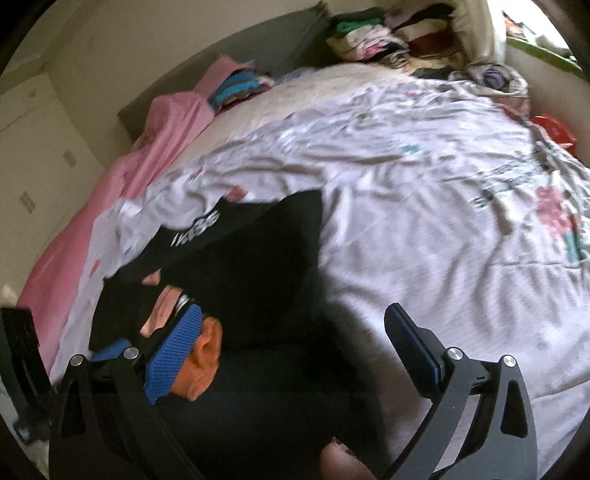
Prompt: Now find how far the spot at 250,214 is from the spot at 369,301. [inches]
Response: Around 7.3 in, point to point.

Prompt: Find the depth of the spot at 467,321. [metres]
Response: Close to 0.118 m.

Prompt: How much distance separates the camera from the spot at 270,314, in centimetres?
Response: 18.5 cm.

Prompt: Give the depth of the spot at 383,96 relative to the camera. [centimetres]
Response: About 44.6 cm.

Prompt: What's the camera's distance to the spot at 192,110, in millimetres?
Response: Approximately 1140 mm.

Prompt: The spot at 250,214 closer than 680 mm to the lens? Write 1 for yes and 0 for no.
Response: 1

